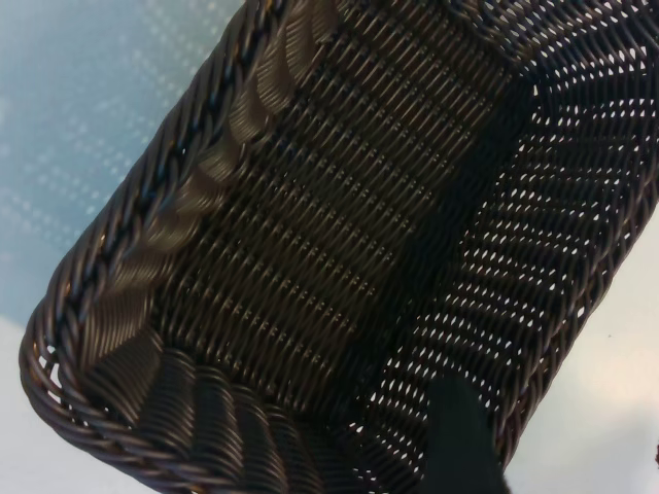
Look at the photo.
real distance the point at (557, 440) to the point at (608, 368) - 70 millimeters
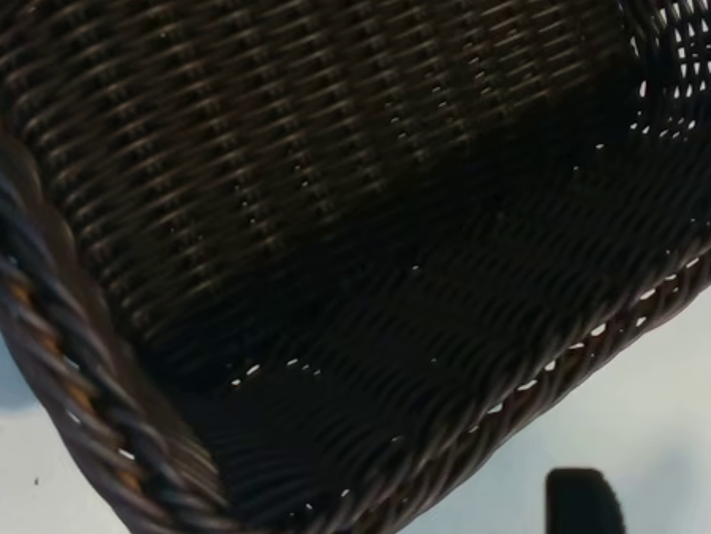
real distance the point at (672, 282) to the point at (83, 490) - 212 millimeters
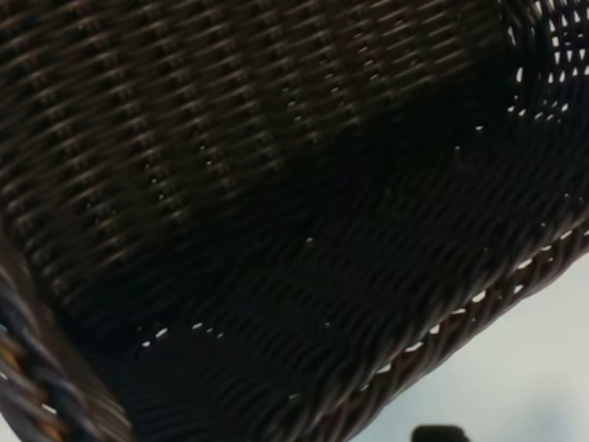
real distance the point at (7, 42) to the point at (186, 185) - 84 millimeters
